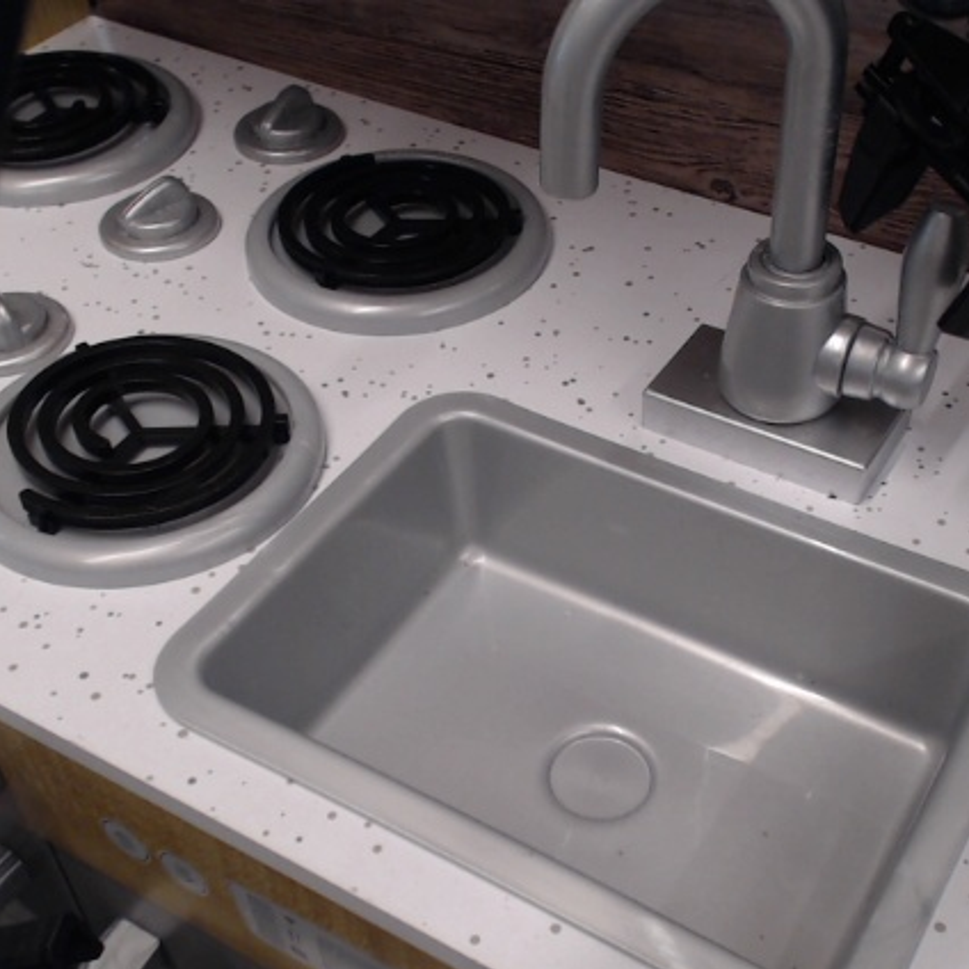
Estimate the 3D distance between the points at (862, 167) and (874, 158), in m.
0.007
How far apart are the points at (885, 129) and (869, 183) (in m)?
0.022
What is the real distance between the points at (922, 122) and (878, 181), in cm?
2.6
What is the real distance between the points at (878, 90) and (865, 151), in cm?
1.9
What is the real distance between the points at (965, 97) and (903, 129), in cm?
2.2
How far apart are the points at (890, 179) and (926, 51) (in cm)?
4.9
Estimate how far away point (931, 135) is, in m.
0.437
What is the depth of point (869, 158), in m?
0.449
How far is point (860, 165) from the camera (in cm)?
45.4
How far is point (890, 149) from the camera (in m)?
0.440
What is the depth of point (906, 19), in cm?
42.8
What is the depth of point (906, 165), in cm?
46.3
